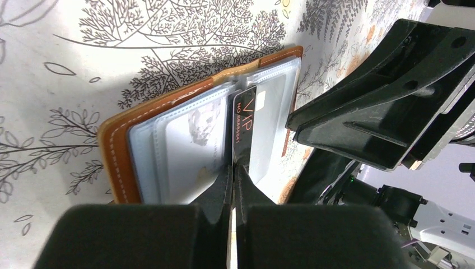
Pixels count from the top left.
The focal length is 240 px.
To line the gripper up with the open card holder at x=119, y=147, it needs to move 1.8 inches to the left.
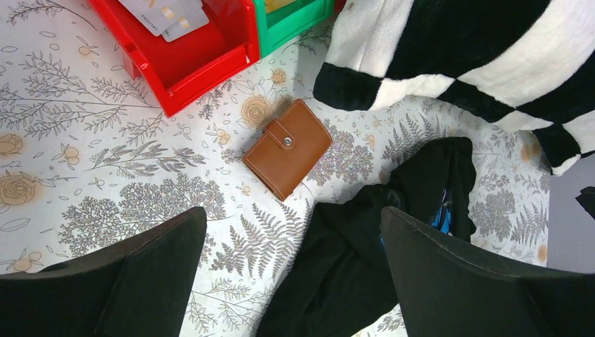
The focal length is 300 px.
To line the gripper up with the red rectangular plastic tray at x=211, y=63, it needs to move 3.3 inches to the left.
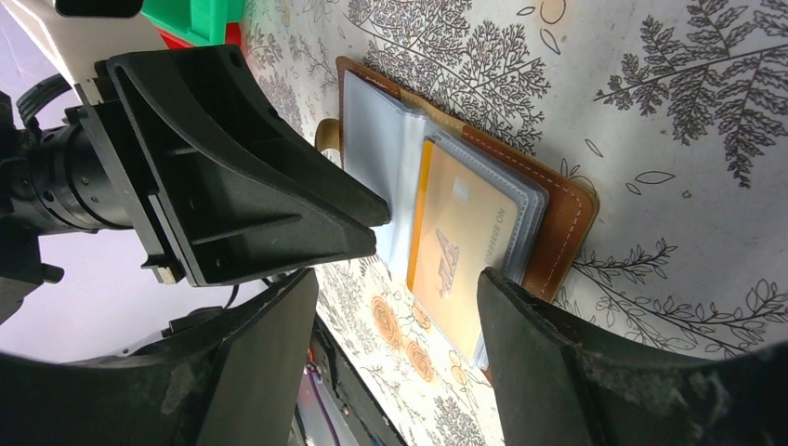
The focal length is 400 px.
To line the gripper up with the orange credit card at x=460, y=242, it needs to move 1.0 inches to the right.
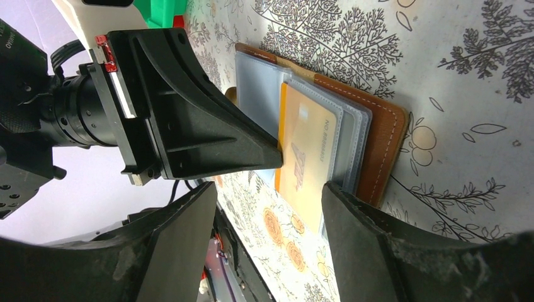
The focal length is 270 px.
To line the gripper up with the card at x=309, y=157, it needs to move 1.0 inches to the right.
